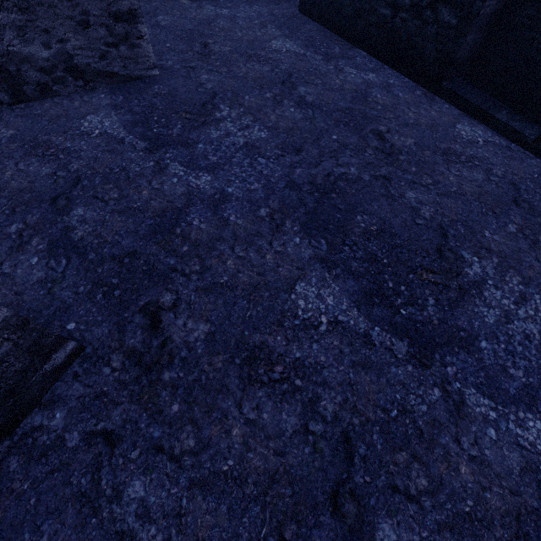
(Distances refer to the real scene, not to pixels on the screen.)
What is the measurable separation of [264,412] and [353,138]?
319cm

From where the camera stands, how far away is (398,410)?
1814mm

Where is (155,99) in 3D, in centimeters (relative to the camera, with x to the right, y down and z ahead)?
(-152, -226, 356)

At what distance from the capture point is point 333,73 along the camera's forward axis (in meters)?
4.16

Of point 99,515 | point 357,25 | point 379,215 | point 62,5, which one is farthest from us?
point 357,25

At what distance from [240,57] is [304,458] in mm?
5259

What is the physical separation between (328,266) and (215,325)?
1.08m

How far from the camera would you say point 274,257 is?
2.39 metres

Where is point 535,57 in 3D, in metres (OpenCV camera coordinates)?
(3.15, -2.54, 3.22)

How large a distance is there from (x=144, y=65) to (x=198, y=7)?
111 inches

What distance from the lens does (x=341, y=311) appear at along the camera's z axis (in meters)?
2.16

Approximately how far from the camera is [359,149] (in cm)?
324

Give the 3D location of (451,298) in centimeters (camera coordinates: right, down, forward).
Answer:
(152, 24, 227)

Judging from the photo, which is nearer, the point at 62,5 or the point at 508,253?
the point at 508,253

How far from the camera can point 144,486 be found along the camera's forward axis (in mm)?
1549

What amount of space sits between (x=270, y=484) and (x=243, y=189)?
2432mm

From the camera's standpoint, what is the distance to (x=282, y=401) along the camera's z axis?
181 centimetres

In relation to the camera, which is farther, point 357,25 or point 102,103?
point 357,25

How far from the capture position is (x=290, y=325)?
2.08m

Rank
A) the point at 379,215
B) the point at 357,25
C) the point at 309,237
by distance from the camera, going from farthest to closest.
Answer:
the point at 357,25 > the point at 379,215 > the point at 309,237

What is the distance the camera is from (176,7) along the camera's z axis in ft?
17.1

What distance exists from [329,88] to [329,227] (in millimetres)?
2622

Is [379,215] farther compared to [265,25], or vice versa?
[265,25]
